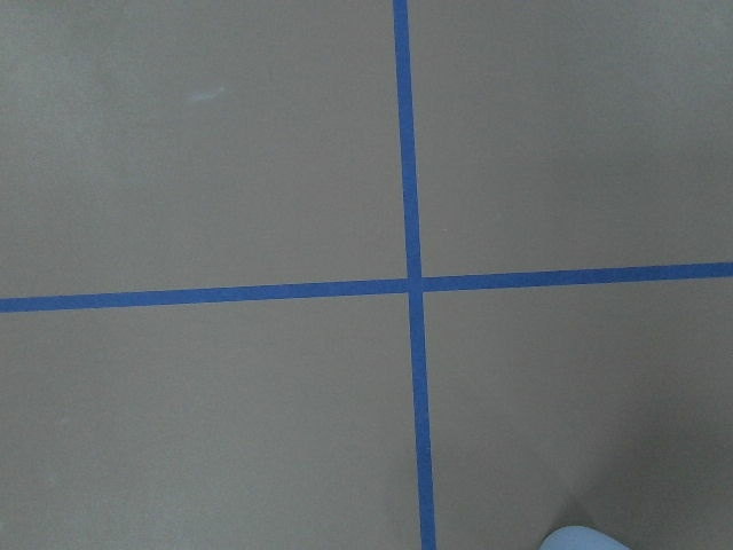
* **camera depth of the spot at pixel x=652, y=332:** 363 millimeters.
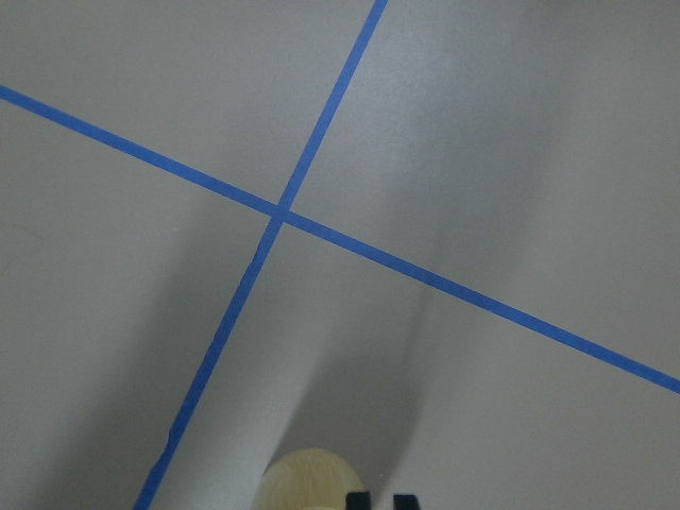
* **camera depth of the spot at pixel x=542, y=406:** 375 millimeters.
